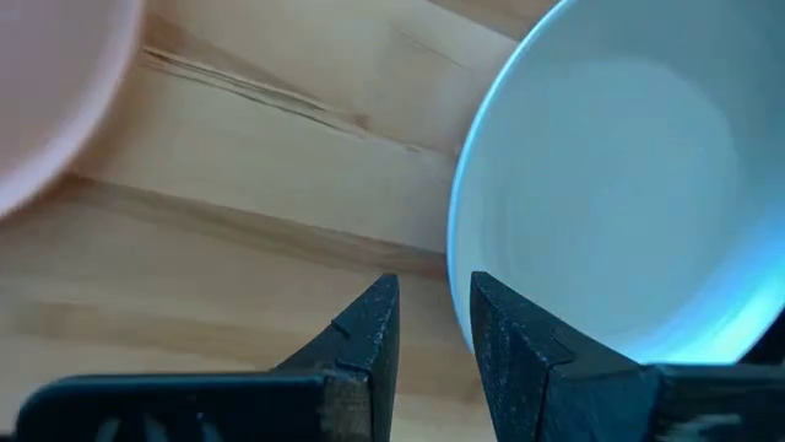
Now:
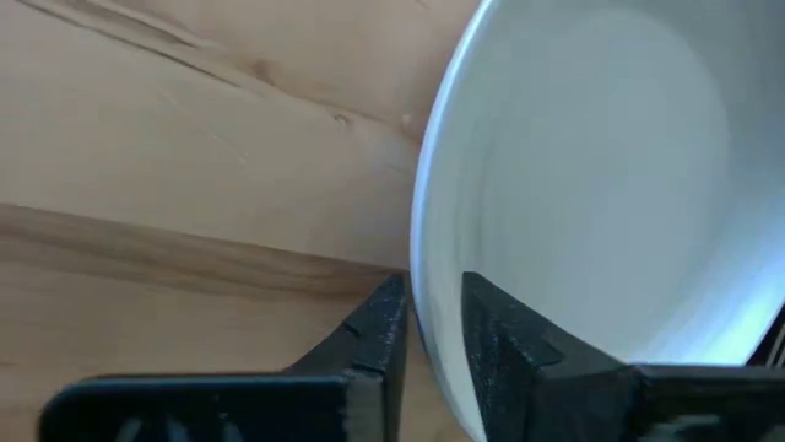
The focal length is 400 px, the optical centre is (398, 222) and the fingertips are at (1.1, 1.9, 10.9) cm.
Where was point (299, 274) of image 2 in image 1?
[379, 255]
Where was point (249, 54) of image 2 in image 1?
[355, 112]
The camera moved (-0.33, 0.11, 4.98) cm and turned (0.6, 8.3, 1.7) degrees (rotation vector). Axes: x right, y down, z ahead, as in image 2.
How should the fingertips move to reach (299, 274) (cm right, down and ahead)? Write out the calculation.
Match in image 1: (379, 255)
Lens distortion: small
With the camera's turn undone = (379, 255) rotated by (-0.6, -8.3, -1.7) degrees = (321, 261)
Parallax in x = 321 − 299 = 22 px
Pixels from centre = 321 − 398 = -77 px
Depth = (focal length × move right − pixels from centre × move ahead) / parallax = (400 × (-0.33) − (-77) × 4.98) / 22 = (-132 − (-383.46)) / 22 = 251.46 / 22 = 11.4 cm
Right of the camera = (x − centre x) × depth / focal length = (299 − 398) × 11.4 / 400 = -2.8 cm
Down from the camera = (y − centre y) × depth / focal length = (274 − 222) × 11.4 / 400 = 1.5 cm
From the fingertips = (right, down, depth) − fingertips = (-2.8, 1.5, 11.4) − (1.1, 1.9, 10.9) = (-3.9, -0.4, 0.5) cm
If I closed now, would that point be between the fingertips? maybe
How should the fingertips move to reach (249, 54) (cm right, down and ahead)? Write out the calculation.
Match in image 1: (355, 112)
Lens distortion: small
With the camera's turn undone = (355, 112) rotated by (-0.6, -8.3, -1.7) degrees = (292, 116)
Parallax in y = 116 − 54 = 62 px
Pixels from centre = 116 − 222 = -106 px
Depth = (focal length × move down − pixels from centre × move ahead) / parallax = (400 × 0.11 − (-106) × 4.98) / 62 = (44 − (-527.88)) / 62 = 571.88 / 62 = 9.2 cm
Right of the camera = (x − centre x) × depth / focal length = (249 − 398) × 9.2 / 400 = -3.4 cm
Down from the camera = (y − centre y) × depth / focal length = (54 − 222) × 9.2 / 400 = -3.9 cm
From the fingertips = (right, down, depth) − fingertips = (-3.4, -3.9, 9.2) − (1.1, 1.9, 10.9) = (-4.5, -5.8, -1.7) cm
If I closed now, would that point be between the fingertips? no
